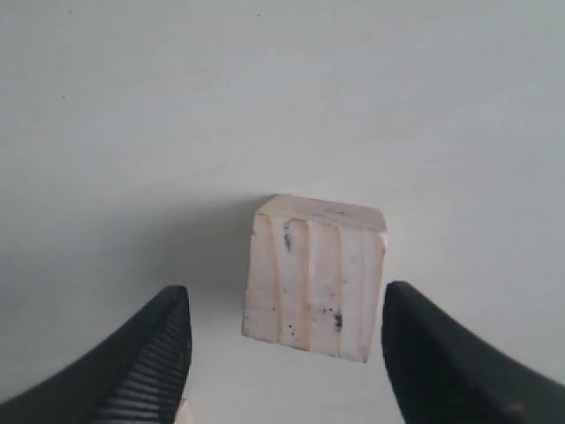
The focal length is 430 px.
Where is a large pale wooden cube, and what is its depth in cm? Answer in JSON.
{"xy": [316, 249], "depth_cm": 15.9}
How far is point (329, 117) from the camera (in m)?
0.20
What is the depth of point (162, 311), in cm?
9.9
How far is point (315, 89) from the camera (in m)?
0.20
